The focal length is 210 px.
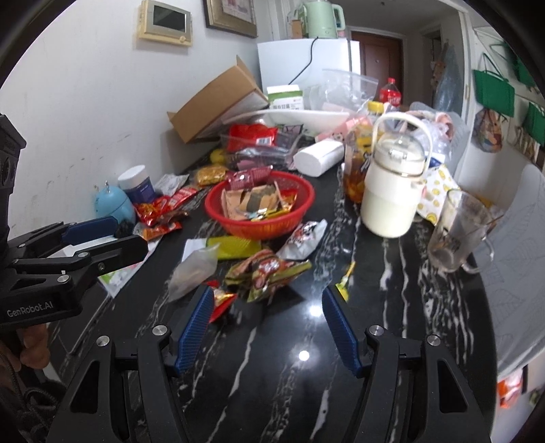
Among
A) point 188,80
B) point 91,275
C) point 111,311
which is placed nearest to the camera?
point 91,275

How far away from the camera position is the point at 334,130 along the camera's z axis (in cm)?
52.4

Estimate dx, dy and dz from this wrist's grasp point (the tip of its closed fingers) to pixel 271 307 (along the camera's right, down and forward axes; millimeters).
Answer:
(3, 56, 120)

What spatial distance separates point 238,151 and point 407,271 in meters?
0.487

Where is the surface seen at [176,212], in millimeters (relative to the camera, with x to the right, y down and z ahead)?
(-185, -41, 394)

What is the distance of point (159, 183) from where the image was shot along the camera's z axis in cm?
47.9

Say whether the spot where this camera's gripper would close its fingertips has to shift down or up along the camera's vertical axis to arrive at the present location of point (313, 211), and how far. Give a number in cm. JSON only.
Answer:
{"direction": "up", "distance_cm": 7.7}

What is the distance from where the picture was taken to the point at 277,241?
1.099 feet

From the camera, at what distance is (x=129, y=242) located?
4.49 inches

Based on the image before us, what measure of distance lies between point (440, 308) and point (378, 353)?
0.249 m

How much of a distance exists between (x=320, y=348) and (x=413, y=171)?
25.3 cm

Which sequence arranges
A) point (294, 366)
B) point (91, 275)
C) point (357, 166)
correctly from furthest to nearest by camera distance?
point (357, 166), point (294, 366), point (91, 275)

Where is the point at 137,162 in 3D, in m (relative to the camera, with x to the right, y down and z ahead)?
(-0.341, -0.184, 0.446)

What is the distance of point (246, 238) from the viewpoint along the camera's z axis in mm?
322

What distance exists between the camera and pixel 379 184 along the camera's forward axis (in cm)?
26.5

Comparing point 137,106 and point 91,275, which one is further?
point 137,106

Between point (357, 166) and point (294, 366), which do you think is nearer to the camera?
point (294, 366)

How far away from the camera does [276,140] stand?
521 millimetres

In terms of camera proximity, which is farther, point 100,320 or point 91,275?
point 100,320

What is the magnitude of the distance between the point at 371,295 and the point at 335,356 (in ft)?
0.312

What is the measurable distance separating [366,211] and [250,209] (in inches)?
7.50

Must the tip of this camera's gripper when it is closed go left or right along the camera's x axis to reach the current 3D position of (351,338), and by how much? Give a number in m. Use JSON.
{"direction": "right", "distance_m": 0.033}

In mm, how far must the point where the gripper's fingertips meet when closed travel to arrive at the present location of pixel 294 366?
125

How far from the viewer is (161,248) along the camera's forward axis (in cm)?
34.6

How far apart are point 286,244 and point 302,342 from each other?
0.455 feet

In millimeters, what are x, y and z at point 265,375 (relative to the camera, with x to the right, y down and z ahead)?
(-3, 151, 185)

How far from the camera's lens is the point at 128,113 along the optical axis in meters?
0.372
